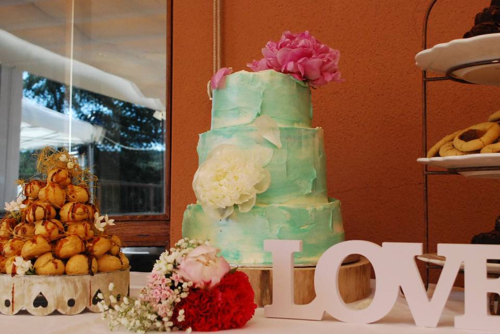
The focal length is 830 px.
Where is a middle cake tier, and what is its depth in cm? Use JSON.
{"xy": [284, 163], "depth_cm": 135.1}
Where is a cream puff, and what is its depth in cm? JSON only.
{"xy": [81, 265], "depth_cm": 119.6}
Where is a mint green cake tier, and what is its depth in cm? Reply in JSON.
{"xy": [268, 226], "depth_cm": 132.1}
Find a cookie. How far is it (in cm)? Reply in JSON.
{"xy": [440, 144], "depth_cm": 135.2}
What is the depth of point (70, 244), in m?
1.198
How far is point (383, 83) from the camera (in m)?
1.770
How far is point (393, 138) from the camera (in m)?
1.752
